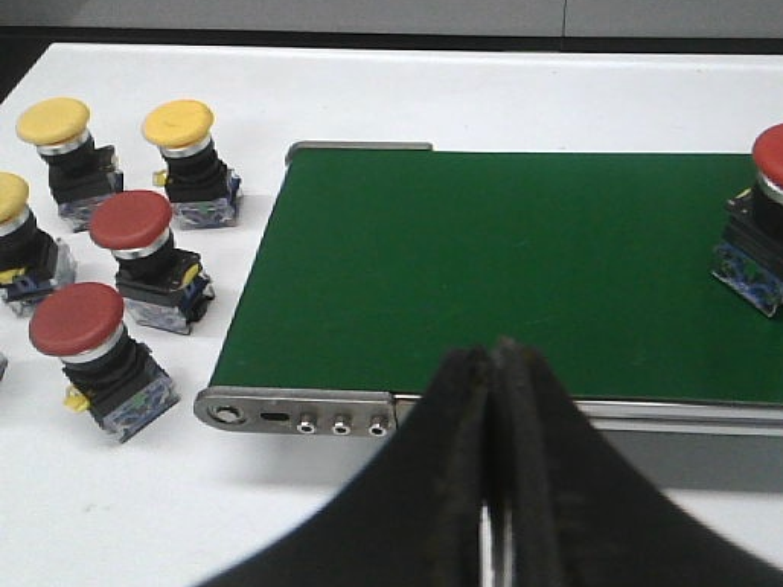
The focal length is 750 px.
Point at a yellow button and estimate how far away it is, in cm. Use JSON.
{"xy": [180, 122], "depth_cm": 41.2}
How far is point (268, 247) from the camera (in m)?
0.357
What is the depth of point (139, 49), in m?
0.597
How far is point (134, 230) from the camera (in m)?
0.355
